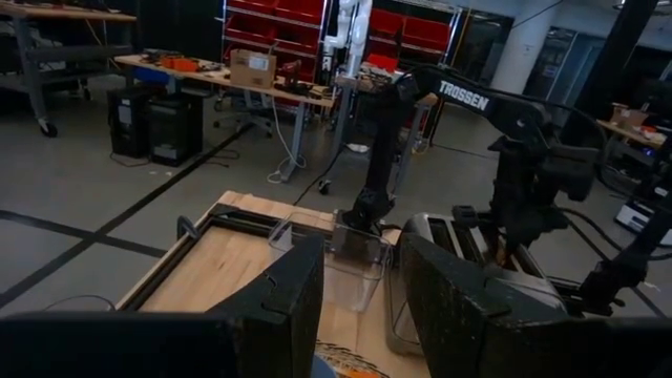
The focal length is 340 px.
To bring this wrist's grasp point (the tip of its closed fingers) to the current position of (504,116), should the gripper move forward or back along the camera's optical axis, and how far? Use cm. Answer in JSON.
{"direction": "forward", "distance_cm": 43.1}

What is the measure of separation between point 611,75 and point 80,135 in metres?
3.83

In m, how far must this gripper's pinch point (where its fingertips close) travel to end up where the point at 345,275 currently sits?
0.69

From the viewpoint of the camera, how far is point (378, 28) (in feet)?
13.06

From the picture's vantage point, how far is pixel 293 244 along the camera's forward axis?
84.3 centimetres

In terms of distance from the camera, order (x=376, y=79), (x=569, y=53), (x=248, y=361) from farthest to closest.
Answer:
(x=569, y=53) > (x=376, y=79) > (x=248, y=361)

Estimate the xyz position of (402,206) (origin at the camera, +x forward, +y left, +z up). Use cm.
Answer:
(306.9, -58.1, -12.8)

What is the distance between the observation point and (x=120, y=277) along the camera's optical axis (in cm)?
175.2

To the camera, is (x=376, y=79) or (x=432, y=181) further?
(x=432, y=181)

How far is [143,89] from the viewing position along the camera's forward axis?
2999 millimetres

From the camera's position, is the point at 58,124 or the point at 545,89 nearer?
the point at 58,124

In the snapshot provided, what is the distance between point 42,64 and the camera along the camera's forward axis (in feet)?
10.19

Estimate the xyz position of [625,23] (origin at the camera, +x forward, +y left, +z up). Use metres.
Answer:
(0.569, -0.485, 0.285)

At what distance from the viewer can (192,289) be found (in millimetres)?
660

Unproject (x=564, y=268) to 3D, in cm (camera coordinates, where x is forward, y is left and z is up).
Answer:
(271.2, -182.1, -61.3)

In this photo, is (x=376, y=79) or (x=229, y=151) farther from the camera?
(x=229, y=151)

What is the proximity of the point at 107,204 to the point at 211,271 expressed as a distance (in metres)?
2.05

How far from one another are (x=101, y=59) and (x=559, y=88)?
6000 millimetres

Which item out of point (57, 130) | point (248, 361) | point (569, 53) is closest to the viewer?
point (248, 361)

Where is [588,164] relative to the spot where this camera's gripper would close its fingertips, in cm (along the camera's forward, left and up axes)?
(38.7, -35.9, 6.0)

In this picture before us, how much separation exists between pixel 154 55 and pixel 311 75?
144.7 cm

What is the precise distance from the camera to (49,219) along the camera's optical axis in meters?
2.03

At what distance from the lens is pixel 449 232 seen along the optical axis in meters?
0.67

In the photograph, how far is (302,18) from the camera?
425.1 cm

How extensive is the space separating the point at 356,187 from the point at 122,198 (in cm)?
191.5

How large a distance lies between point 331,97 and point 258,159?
3.493ft

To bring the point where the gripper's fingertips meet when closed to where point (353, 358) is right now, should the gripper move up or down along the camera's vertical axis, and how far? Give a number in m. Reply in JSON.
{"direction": "down", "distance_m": 0.269}
